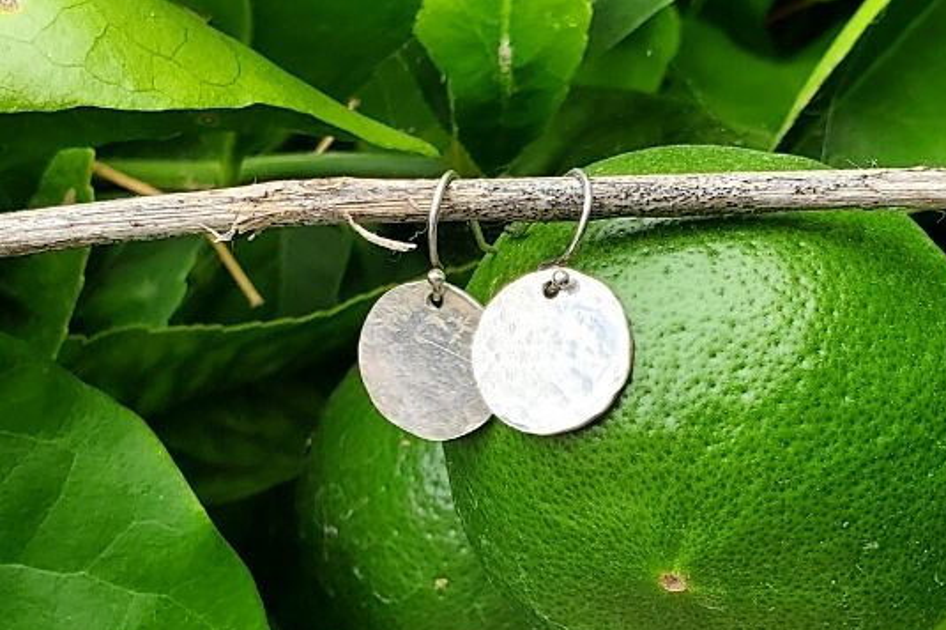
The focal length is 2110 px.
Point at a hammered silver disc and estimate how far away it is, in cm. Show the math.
Location: (552, 353)
Opposite edges: (497, 416), (609, 289)
Span in the image = √((609 − 497)² + (416 − 289)²) = 169 px
Physical span ≈ 1.7 cm
Distance from the camera = focal length × physical span ÷ span in the image = 2110 × 1.7 ÷ 169 = 21.2 cm
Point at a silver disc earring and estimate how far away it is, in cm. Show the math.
Location: (425, 349)
Opposite edges: (432, 441), (439, 179)
Span in the image = √((439 − 432)² + (441 − 179)²) = 262 px
Physical span ≈ 2.8 cm
Distance from the camera = focal length × physical span ÷ span in the image = 2110 × 2.8 ÷ 262 = 22.5 cm
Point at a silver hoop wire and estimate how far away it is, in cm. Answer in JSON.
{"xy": [582, 215], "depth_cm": 21.1}
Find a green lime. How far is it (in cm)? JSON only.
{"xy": [750, 450], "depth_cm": 20.9}
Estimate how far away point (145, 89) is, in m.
0.23
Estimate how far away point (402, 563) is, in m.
0.25
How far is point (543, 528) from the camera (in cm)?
21.9
